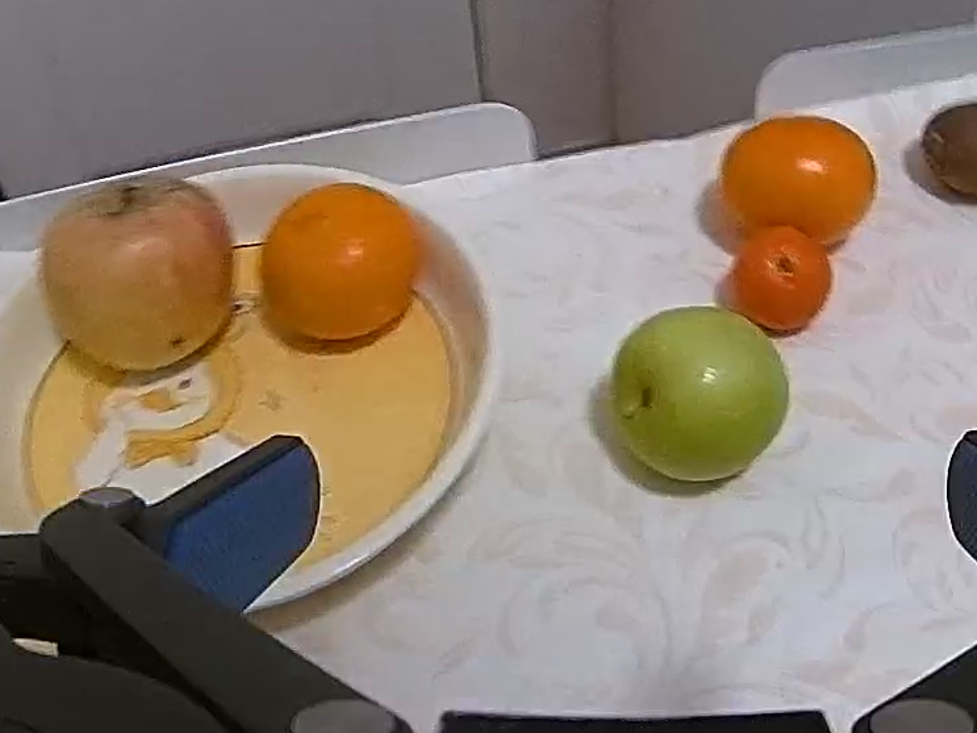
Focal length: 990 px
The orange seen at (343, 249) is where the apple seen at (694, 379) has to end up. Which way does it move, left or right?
left
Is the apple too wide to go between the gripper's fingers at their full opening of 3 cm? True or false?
true
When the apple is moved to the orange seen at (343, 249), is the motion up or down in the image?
up
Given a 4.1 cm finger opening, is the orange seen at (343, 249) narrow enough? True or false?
false
